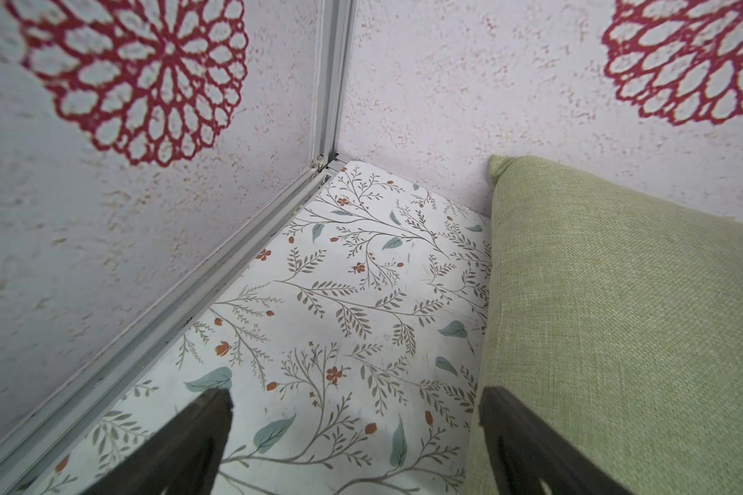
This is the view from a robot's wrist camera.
the green pillow at 628,321 distance along gripper axis (metres):
0.07
the green pillow at 628,321 left-right offset (metres):
0.16 to the right
